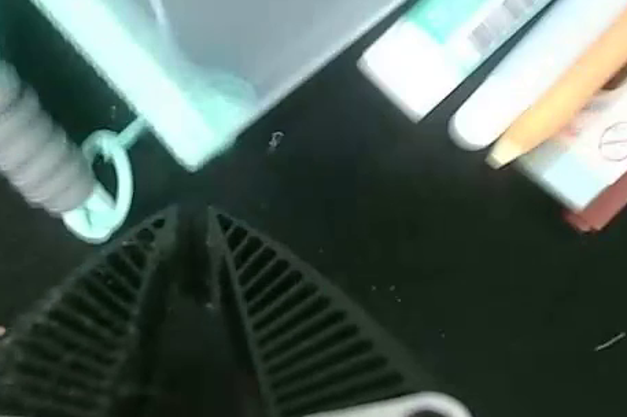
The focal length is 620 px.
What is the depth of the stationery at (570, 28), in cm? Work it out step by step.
Actual size ≈ 1.2 cm
Endpoints: (549, 8), (588, 45)
Size in pixels = √((588 - 549)² + (45 - 8)²) = 54 px
Distance = focal length · actual size / size in pixels = 620 · 1.2 / 54 = 13.8 cm
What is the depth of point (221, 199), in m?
0.162
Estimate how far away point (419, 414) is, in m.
0.080
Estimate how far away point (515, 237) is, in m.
0.170
